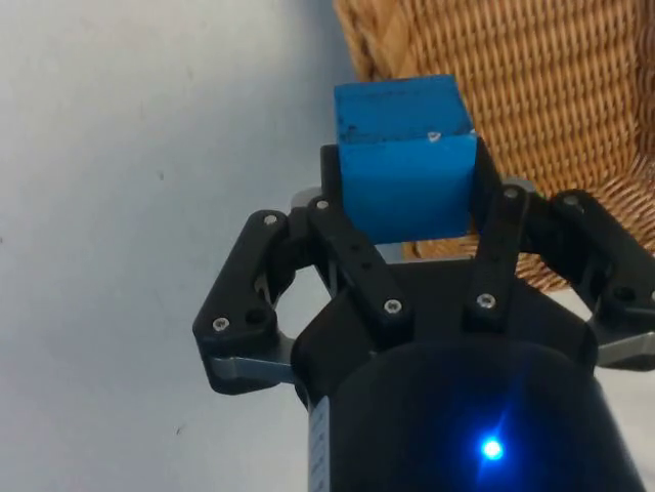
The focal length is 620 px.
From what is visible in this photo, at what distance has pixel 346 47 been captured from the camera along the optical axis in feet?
1.153

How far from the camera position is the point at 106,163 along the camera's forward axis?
37.8 cm

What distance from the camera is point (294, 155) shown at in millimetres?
389

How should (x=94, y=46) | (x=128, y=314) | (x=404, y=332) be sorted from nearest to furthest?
(x=404, y=332) → (x=94, y=46) → (x=128, y=314)

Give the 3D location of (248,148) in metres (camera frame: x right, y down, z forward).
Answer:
(-0.050, -0.067, 0.382)

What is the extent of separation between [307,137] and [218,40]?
3.03 inches

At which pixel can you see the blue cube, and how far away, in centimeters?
(404, 154), 19.1 centimeters

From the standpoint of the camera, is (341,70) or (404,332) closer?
(404,332)

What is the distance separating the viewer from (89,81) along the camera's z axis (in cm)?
34.6

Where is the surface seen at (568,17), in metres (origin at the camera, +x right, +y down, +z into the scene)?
(0.131, -0.131, 0.345)

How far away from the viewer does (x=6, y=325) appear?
44.6cm

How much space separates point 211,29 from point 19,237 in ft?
0.611

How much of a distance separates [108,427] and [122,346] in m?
0.098

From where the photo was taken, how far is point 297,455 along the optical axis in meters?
0.580

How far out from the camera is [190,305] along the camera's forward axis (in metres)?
0.455

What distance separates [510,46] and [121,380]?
1.214 ft

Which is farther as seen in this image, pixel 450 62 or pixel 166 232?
pixel 166 232

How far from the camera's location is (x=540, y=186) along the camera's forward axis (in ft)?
1.339
